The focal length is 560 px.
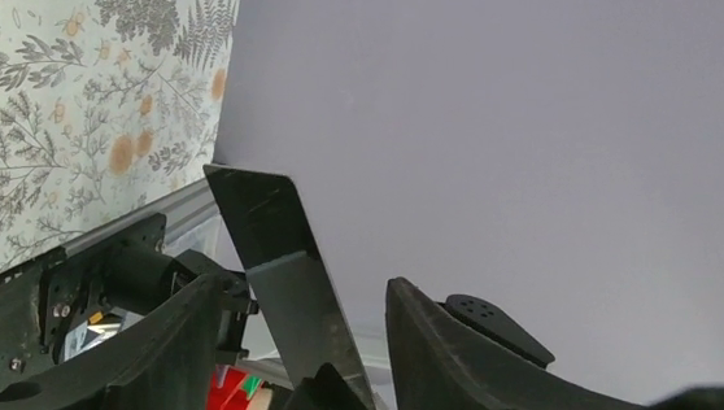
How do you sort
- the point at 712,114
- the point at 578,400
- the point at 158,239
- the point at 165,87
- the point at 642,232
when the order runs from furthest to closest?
1. the point at 642,232
2. the point at 712,114
3. the point at 158,239
4. the point at 165,87
5. the point at 578,400

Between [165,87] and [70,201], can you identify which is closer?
[70,201]

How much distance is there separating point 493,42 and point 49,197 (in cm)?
53.8

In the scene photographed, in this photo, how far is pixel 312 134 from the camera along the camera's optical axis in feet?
2.532

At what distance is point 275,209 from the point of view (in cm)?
13.8

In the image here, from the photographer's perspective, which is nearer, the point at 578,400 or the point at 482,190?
the point at 578,400

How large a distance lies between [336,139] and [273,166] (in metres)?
0.102

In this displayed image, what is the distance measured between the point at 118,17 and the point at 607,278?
2.190 ft

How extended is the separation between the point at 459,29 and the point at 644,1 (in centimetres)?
20.8

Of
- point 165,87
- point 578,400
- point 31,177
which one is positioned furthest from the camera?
point 165,87

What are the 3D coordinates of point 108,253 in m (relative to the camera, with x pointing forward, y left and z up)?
(0.499, 0.237, -0.045)

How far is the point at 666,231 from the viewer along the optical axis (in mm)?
742

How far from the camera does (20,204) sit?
376mm

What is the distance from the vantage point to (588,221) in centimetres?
75.2

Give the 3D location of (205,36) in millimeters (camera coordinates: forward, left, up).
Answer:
(608, 175, 187)

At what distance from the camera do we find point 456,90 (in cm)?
73.0

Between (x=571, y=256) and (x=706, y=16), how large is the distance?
32.1 cm

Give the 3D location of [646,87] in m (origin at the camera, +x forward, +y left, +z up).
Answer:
(0.699, -0.339, 0.141)

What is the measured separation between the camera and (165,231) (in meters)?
0.629

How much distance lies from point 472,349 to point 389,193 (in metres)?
0.688

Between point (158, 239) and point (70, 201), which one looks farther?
point (158, 239)

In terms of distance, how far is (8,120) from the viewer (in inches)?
13.54

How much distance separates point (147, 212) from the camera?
0.580 m
